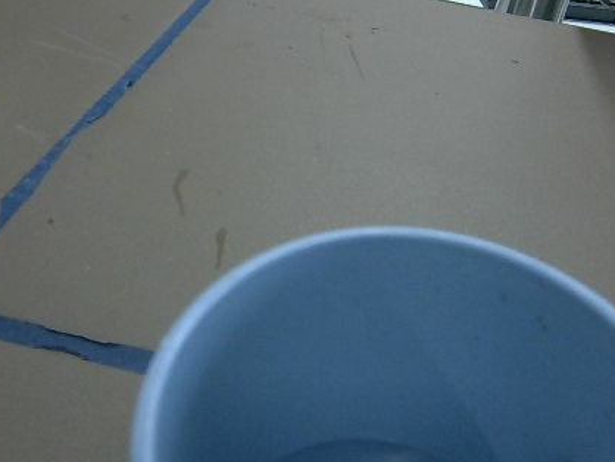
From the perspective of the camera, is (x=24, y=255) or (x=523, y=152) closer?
(x=24, y=255)

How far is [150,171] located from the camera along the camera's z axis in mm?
320

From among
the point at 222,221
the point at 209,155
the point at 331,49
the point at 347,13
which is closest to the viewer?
the point at 222,221

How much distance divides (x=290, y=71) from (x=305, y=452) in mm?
269

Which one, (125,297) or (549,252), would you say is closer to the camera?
(125,297)

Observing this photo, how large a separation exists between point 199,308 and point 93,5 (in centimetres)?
35.8

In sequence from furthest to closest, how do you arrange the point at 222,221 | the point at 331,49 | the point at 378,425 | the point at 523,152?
the point at 331,49
the point at 523,152
the point at 222,221
the point at 378,425

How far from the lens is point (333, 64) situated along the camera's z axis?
1.409 feet

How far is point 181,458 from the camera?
6.44 inches

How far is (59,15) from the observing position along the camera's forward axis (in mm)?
435

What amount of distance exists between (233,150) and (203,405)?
0.191 m

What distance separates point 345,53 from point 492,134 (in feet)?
0.384

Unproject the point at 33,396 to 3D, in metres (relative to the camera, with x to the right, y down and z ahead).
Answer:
(-0.088, 0.053, 0.221)

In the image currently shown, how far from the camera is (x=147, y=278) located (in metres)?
0.267

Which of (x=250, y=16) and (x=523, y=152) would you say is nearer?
(x=523, y=152)

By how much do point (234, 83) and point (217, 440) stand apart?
0.259 meters

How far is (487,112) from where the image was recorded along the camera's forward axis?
40.3 cm

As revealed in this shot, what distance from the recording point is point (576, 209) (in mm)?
338

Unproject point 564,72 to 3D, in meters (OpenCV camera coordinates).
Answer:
(0.176, -0.108, 0.461)

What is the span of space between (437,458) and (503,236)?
0.142 metres

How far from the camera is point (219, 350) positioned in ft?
0.557

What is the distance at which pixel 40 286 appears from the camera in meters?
0.257

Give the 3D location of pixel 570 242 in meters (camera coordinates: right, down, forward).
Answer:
(0.122, 0.005, 0.316)
